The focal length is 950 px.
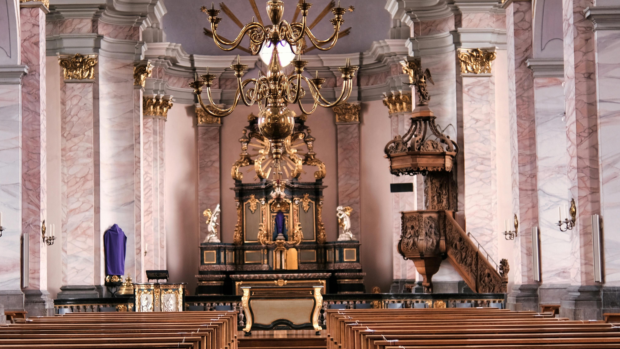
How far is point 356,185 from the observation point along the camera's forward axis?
28002mm

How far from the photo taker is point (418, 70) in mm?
19871

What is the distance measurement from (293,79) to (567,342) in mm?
10348

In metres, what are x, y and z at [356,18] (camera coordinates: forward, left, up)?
(28.41, -1.39, 4.64)

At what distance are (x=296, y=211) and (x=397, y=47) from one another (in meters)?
5.63

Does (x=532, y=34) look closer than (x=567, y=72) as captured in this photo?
No

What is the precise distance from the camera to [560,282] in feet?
46.8

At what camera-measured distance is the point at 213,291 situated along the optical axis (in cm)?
2622

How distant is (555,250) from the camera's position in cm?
1450

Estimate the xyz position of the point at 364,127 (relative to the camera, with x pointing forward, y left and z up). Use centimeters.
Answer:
(2818, -161, 138)

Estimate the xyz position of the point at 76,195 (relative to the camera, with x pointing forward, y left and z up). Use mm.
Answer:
(17665, 4387, -387)

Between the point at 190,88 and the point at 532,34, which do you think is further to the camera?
the point at 190,88

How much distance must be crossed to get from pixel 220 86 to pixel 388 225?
6.60 m

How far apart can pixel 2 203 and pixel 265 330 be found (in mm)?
5403

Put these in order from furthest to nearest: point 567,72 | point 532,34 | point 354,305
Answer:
point 354,305 > point 532,34 > point 567,72

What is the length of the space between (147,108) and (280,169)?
451cm

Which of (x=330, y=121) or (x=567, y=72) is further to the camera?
(x=330, y=121)

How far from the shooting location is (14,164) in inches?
541

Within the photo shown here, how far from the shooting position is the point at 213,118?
2763 cm

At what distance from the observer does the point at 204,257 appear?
2651 centimetres

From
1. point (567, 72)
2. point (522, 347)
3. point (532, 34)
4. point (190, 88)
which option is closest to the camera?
point (522, 347)

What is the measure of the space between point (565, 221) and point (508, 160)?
18.5 feet

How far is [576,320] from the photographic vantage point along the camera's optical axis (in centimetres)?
924
